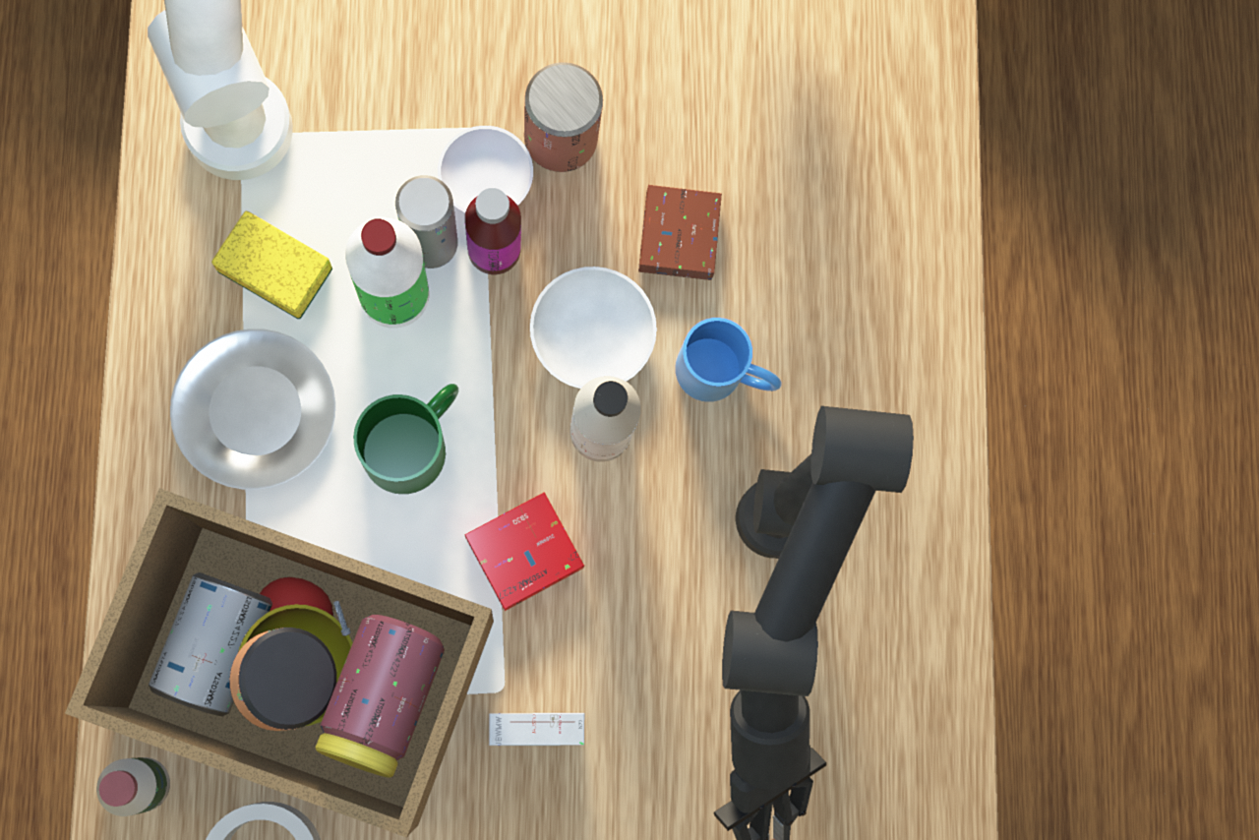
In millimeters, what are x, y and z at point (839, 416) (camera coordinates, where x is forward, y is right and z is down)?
(1194, 150, -2)

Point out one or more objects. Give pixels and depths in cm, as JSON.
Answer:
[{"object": "can", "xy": [206, 643], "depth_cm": 143.4}, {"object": "bowl", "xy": [485, 164], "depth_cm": 165.9}]

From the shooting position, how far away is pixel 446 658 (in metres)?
1.569

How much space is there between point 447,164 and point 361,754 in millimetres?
598

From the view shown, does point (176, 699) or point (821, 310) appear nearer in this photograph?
point (176, 699)

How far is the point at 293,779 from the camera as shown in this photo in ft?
4.599

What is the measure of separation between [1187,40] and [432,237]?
1.392 metres

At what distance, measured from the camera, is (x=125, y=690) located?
4.935 ft

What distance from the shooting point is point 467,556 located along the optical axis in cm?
159.1

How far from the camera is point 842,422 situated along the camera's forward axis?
1.191 m

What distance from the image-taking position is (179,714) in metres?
1.543

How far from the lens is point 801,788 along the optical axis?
139.8 cm

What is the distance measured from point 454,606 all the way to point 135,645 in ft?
0.991

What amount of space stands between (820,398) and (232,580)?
1.946 feet

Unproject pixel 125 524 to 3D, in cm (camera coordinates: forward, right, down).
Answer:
(157.7, -47.7, 9.9)

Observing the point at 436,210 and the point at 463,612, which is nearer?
the point at 463,612

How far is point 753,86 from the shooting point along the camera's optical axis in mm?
1701

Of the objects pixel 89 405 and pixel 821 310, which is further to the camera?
pixel 89 405
